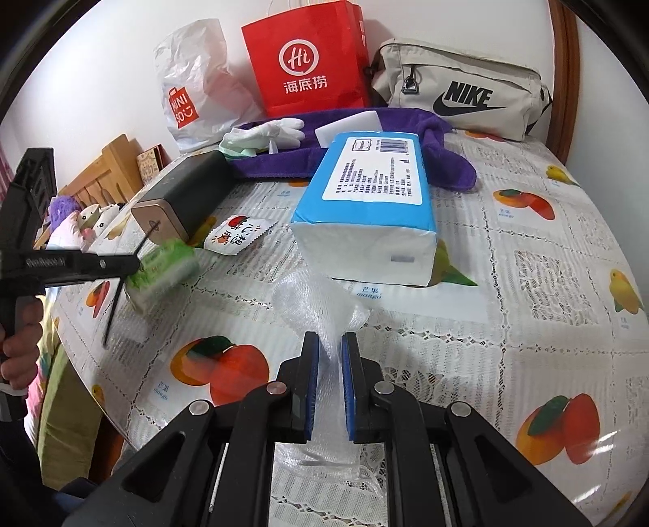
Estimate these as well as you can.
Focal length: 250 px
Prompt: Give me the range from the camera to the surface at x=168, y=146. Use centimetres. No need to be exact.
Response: Maybe 71cm.

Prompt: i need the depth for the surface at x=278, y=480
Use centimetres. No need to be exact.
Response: 10cm.

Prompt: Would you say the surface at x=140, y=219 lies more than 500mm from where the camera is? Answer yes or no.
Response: no

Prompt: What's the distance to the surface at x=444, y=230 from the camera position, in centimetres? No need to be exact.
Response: Estimated at 20cm.

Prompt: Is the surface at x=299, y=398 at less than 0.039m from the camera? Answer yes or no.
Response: no

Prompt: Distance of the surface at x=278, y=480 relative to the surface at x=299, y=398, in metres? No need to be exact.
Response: It comes to 0.08m.

